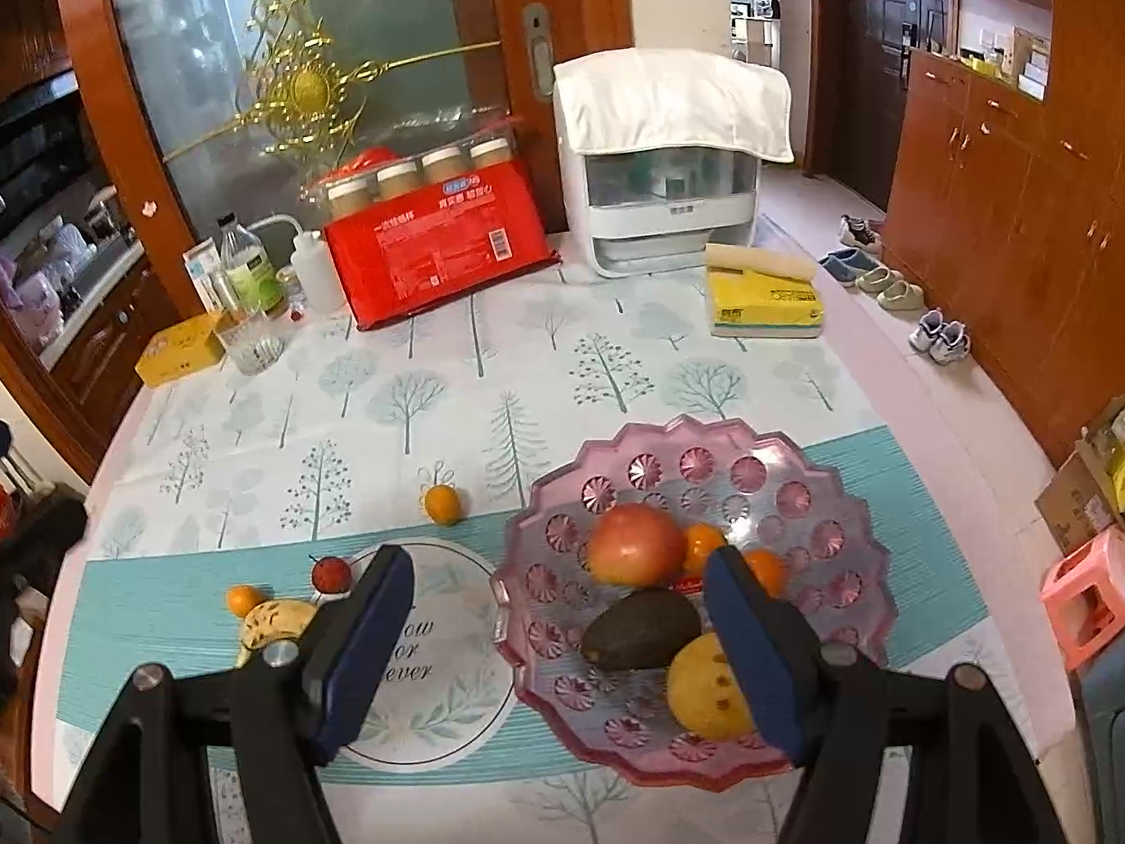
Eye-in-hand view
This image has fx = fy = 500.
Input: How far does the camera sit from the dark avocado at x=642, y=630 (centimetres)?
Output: 29.5 cm.
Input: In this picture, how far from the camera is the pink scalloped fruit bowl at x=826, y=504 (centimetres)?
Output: 33.4 cm.
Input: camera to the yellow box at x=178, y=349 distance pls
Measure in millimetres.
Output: 628 mm.
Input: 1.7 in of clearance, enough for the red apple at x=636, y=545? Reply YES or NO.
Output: NO.
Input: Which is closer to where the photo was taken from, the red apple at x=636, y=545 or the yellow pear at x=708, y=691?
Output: The yellow pear.
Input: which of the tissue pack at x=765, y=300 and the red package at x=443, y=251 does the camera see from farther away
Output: The red package.
